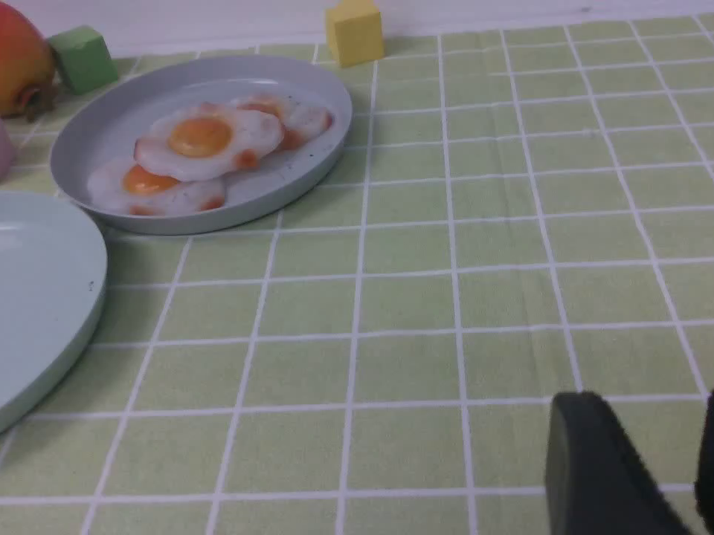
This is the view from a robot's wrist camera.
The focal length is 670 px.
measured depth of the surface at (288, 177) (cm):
40.8
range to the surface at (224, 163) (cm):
40.4
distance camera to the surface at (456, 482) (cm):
25.1
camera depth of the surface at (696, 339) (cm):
28.7
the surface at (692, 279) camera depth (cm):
31.2
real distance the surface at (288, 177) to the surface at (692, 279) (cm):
22.8
